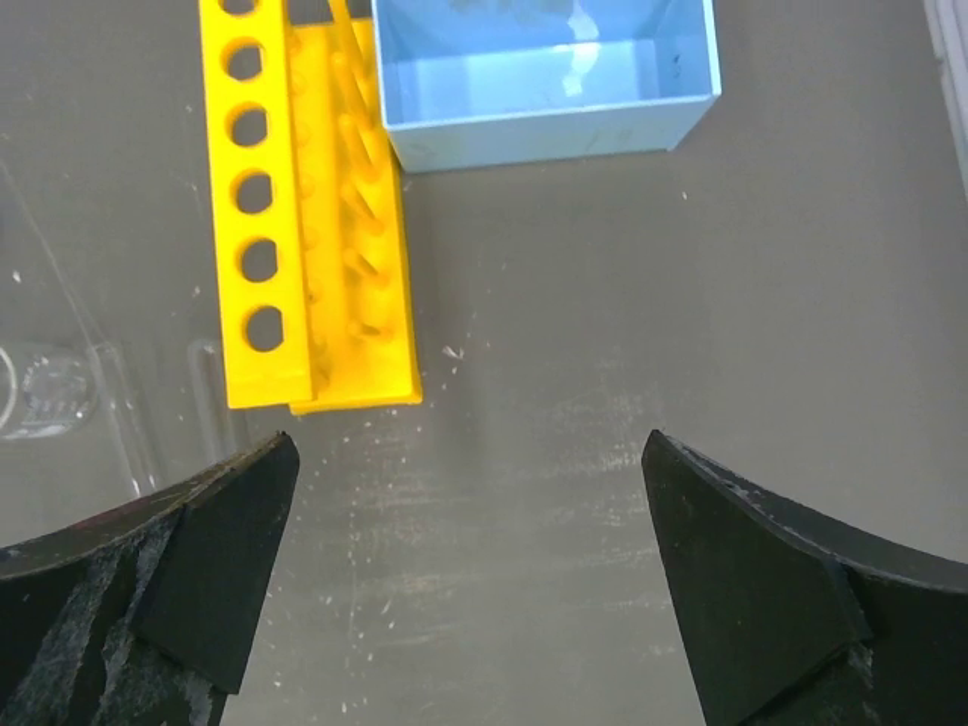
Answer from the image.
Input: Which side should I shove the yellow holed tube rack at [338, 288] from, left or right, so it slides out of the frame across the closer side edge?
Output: right
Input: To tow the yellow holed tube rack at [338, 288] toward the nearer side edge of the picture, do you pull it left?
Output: yes
